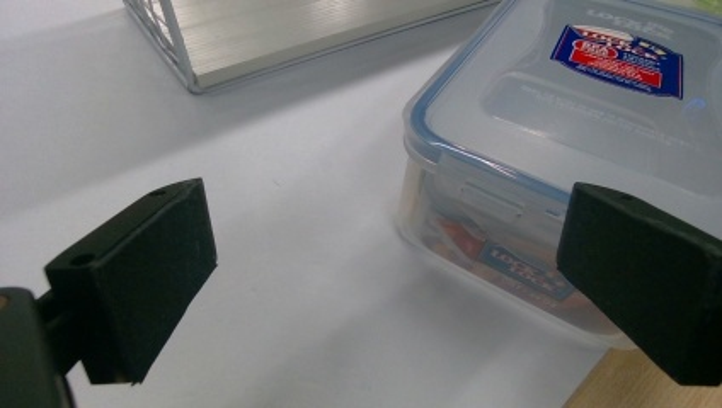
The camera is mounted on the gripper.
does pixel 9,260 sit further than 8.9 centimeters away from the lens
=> Yep
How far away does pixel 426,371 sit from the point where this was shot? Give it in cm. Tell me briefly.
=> The distance between the lens and pixel 426,371 is 14.1 centimeters.
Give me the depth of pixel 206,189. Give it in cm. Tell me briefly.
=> Seen from the camera, pixel 206,189 lies at a depth of 19.1 centimeters.
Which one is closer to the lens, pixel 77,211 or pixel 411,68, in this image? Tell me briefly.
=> Between pixel 77,211 and pixel 411,68, the lens is nearest to pixel 77,211.
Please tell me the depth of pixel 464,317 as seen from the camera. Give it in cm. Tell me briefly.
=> The estimated depth of pixel 464,317 from the camera is 15.6 centimeters.
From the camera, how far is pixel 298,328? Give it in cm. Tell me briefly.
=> Pixel 298,328 is at a depth of 14.8 centimeters.
